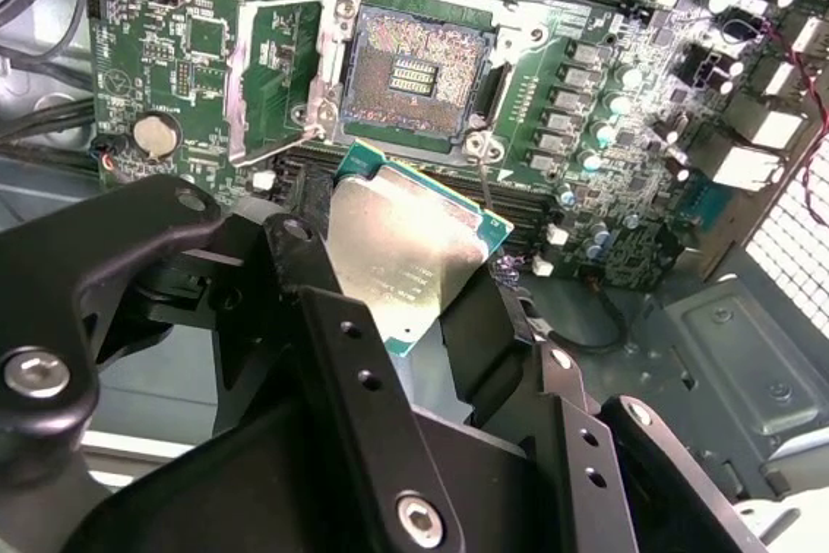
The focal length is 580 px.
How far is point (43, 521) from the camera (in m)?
0.059
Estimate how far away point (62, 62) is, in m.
0.275
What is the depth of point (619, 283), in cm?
32.1
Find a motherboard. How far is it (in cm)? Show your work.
Location: (592, 78)
Opposite edges: (97, 106), (810, 106)
Span in the image = 810 - 97 = 713 px
True span ≈ 31.4 cm
Depth = focal length · true span / span in the image = 580 · 31.4 / 713 = 25.5 cm
